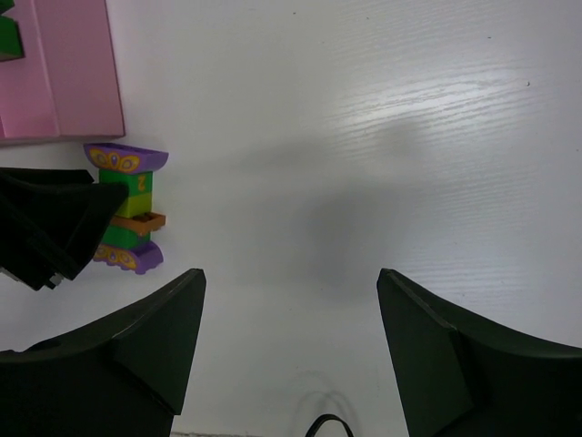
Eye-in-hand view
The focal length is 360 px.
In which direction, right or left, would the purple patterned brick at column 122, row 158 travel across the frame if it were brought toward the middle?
Right.
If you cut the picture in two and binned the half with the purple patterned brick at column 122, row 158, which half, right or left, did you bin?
Left.
